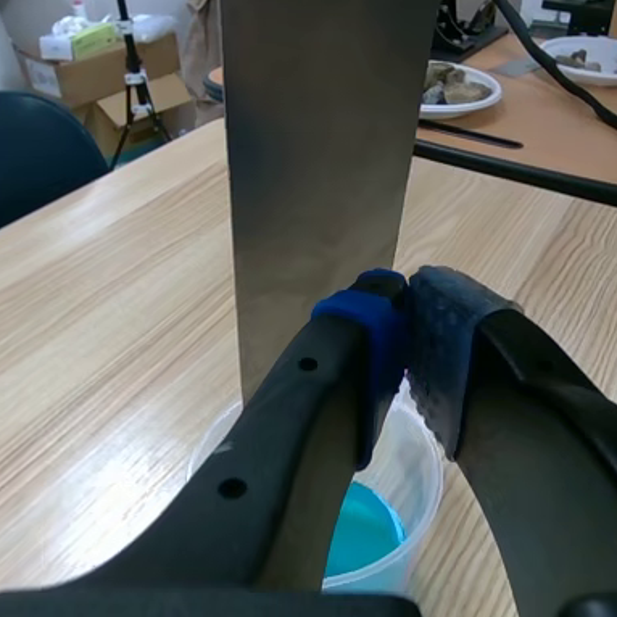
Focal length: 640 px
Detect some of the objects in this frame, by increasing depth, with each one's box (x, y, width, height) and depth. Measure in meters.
1. clear plastic cup: [187, 391, 256, 205], 0.263 m
2. white plate: [419, 64, 84, 55], 0.680 m
3. cardboard box: [18, 32, 162, 76], 2.035 m
4. cardboard box: [76, 72, 116, 86], 2.076 m

